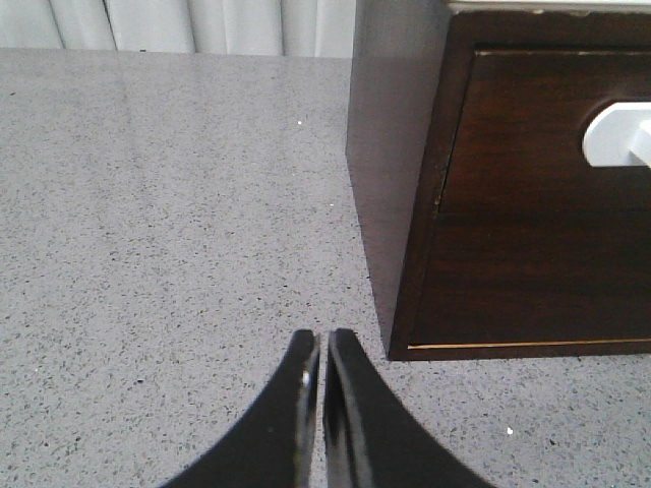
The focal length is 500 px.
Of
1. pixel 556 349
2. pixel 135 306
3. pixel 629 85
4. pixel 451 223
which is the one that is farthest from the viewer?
pixel 135 306

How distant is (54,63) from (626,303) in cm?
67.4

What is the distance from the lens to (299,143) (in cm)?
51.3

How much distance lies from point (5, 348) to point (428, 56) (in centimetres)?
29.9

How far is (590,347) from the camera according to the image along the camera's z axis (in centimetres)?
31.2

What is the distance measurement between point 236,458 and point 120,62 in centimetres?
68.3

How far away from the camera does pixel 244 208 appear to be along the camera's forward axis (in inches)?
16.78

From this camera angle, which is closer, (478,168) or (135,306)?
(478,168)

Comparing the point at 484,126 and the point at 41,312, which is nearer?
the point at 484,126

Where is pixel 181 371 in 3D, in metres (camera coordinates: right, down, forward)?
(-0.087, 0.089, 0.302)

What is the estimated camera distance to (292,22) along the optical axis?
0.668m

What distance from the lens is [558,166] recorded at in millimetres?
224

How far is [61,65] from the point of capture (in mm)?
642

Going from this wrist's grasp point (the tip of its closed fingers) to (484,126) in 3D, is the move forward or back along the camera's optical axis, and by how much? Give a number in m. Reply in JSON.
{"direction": "forward", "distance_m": 0.093}

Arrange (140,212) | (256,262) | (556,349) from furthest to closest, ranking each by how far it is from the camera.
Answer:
(140,212) > (256,262) > (556,349)

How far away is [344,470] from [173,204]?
373 millimetres

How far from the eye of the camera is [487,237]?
249 millimetres

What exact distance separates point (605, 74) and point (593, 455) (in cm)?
19.8

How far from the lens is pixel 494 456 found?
0.879 ft

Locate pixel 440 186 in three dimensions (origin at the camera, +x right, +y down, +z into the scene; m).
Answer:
(0.052, -0.017, 0.227)

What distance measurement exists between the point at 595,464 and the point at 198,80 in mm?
553

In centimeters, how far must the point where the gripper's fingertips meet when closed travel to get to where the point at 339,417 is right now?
2.5

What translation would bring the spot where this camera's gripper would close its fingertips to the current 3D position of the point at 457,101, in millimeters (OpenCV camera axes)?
(53, -82, 86)

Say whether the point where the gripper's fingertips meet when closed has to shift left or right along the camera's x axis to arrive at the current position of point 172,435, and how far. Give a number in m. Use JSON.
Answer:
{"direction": "left", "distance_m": 0.082}

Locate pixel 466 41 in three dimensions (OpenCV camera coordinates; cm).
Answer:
(5.3, -6.9, 19.0)

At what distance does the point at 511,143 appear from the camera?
216 mm

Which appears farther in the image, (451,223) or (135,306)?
(135,306)
